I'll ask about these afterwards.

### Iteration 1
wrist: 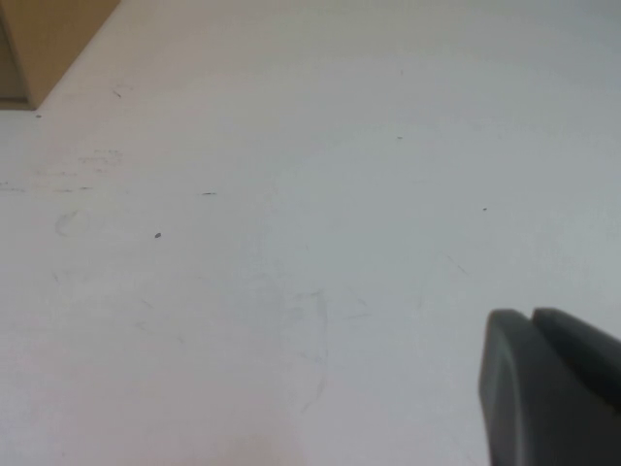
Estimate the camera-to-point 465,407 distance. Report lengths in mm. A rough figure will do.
259 millimeters
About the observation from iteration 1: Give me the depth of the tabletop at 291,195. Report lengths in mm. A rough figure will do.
375 millimeters

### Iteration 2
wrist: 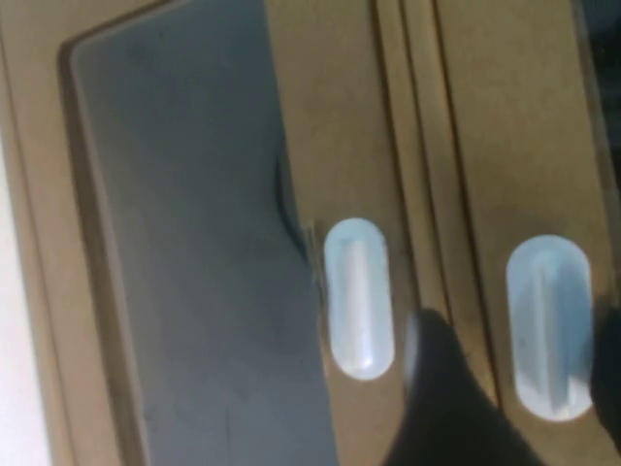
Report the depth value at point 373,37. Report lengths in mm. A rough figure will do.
123 millimeters
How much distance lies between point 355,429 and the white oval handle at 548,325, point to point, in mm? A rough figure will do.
48 millimeters
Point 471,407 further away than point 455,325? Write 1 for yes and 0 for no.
0

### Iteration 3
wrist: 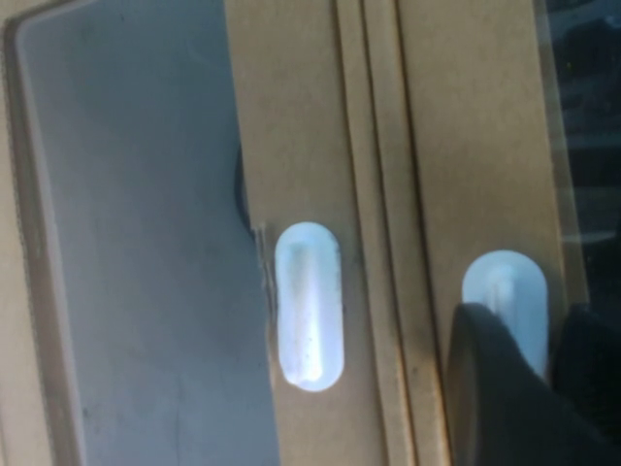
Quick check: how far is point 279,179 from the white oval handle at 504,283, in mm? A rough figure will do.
50 millimeters
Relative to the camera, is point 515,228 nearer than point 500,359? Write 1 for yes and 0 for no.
0
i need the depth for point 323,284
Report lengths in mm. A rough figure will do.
123 millimeters
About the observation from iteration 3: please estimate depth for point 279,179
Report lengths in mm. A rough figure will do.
127 millimeters
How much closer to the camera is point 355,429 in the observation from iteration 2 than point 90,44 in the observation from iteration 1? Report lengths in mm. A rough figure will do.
418 millimeters
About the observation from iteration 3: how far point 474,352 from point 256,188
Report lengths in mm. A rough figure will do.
59 millimeters
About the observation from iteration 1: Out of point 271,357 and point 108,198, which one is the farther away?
Point 108,198
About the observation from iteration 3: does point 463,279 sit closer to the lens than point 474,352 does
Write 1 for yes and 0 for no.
0
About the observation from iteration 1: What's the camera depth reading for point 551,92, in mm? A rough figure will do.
473 millimeters
